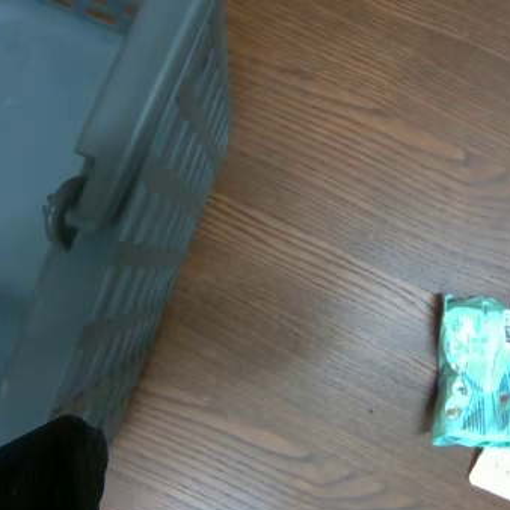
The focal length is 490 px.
> If this photo were rotated 90 degrees counterclockwise, would the teal packet seen at column 483, row 338 end up nearer the bottom or top?
top
> Someone directly in front of the camera, looking back at it, wants to face the teal packet seen at column 483, row 338. Should they turn right or left?
left
